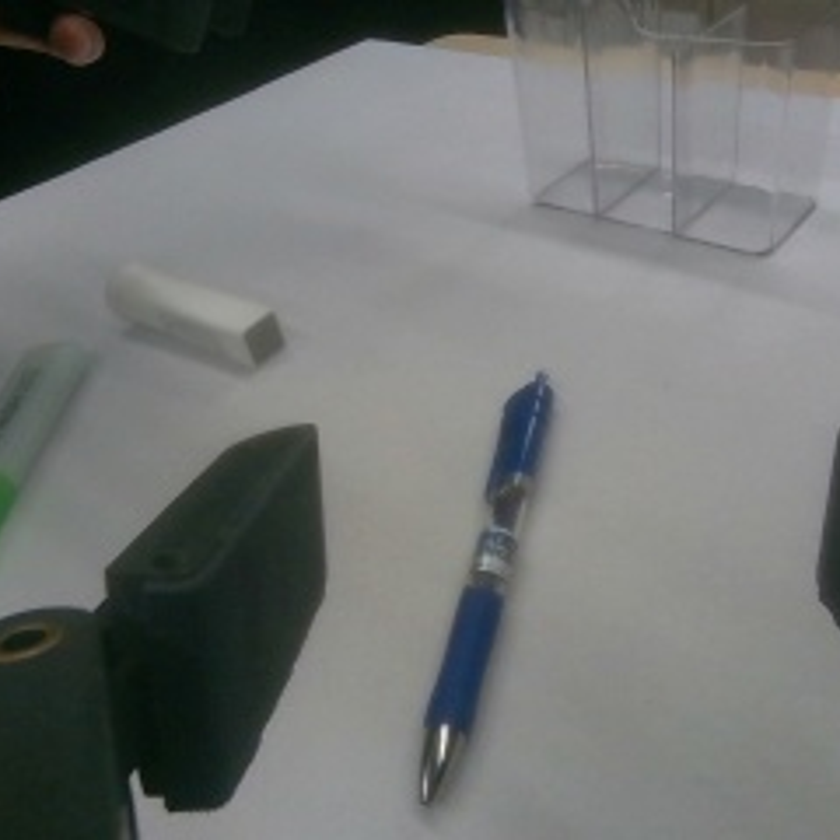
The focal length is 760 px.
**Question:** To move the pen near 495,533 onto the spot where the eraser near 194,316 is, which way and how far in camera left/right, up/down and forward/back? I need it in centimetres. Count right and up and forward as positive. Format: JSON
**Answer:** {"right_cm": -12.4, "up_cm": 7.4, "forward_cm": 9.4}

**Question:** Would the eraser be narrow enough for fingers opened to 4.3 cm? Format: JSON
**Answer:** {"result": true}

